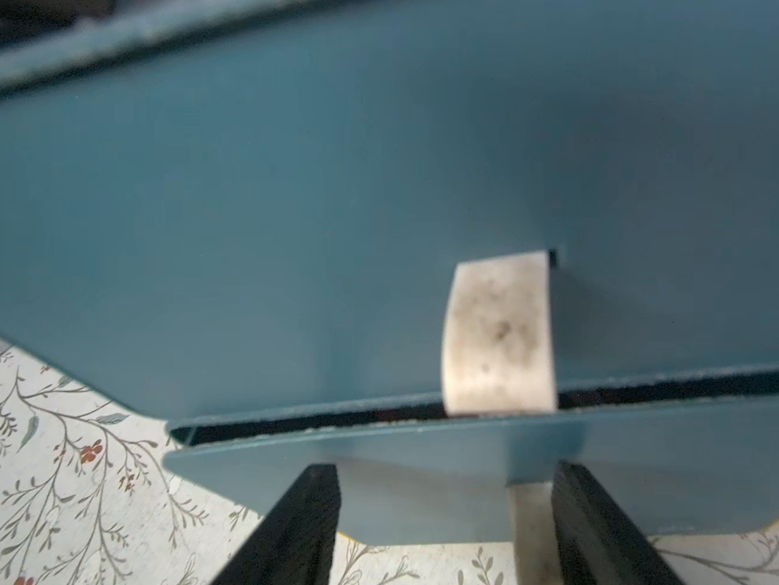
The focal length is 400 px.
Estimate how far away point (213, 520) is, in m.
0.235
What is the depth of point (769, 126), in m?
0.044
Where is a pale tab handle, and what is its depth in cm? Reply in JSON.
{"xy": [497, 355], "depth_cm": 4.6}
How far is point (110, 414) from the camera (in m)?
0.303
